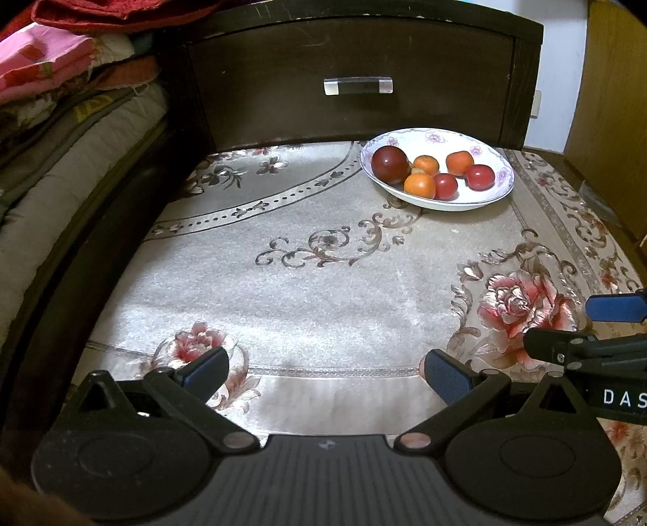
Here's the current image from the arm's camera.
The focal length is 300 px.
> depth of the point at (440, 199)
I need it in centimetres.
28.9
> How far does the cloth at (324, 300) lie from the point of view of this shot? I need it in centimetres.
23.5
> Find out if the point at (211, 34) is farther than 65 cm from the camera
no
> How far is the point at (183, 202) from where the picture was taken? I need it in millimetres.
349
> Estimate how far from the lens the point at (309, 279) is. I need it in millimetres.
250
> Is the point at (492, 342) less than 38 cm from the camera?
yes
